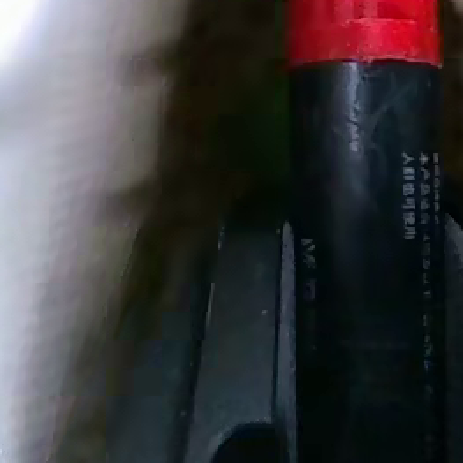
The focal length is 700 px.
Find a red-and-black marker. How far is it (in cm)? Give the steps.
Position in the image: (363, 37)
Opposite edges: (294, 177), (438, 176)
Size in the image = √((438 − 294)² + (177 − 176)²) = 144 px
Physical size ≈ 1.7 cm
Depth = focal length × physical size ÷ size in the image = 700 × 1.7 ÷ 144 = 8.3 cm
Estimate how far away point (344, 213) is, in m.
0.08
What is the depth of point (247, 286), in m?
0.07
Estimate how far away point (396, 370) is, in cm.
7.4
